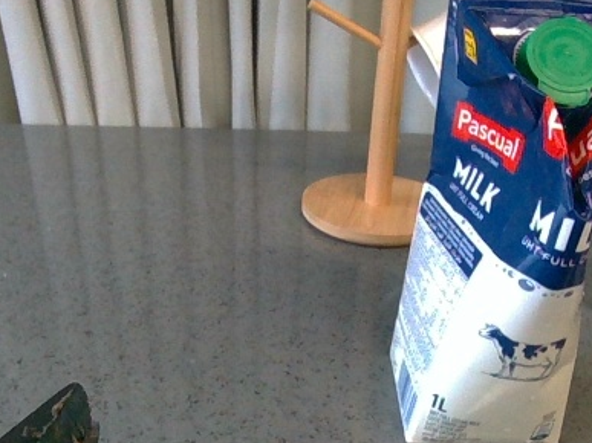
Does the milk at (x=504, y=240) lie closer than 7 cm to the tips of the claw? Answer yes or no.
No.
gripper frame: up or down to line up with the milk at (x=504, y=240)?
Down.
